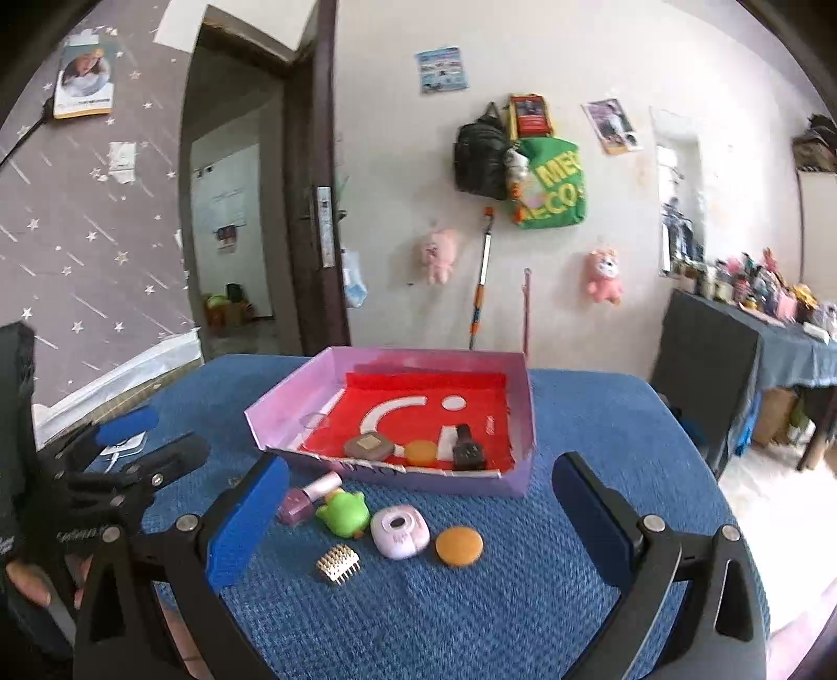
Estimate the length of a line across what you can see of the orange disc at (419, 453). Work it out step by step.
Physical span ≈ 3.5 cm
Edges: (404, 453), (436, 453)
Span in the image = 436 − 404 = 32 px
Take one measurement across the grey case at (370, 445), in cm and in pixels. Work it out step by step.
Physical span ≈ 5.6 cm
Edges: (346, 442), (394, 448)
Span in the image = √((394 − 346)² + (448 − 442)²) = 48 px
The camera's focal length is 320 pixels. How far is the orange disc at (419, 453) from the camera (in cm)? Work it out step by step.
Depth = focal length × physical span / span in the image = 320 × 3.5 / 32 = 35.0 cm
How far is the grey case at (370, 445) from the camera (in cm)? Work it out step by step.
Depth = focal length × physical span / span in the image = 320 × 5.6 / 48 = 37.3 cm
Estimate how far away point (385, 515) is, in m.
0.253
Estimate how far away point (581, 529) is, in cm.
7.7
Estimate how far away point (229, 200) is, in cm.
358.4
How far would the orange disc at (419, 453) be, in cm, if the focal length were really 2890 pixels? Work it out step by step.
Depth = focal length × physical span / span in the image = 2890 × 3.5 / 32 = 316.1 cm
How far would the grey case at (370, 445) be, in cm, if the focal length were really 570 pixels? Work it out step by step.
Depth = focal length × physical span / span in the image = 570 × 5.6 / 48 = 66.5 cm
